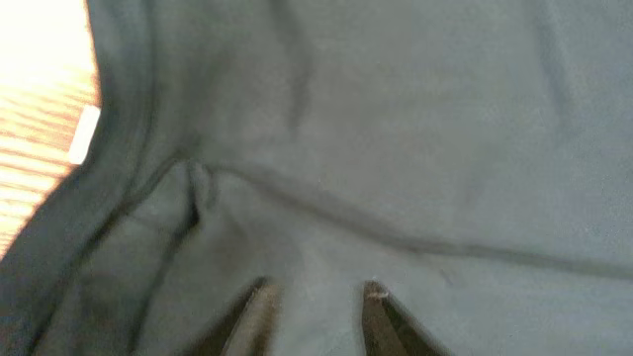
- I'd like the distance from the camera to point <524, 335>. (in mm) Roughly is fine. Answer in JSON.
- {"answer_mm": 270}
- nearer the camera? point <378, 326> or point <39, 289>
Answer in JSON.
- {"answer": "point <378, 326>"}
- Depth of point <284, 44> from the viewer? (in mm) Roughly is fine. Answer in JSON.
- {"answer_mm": 182}
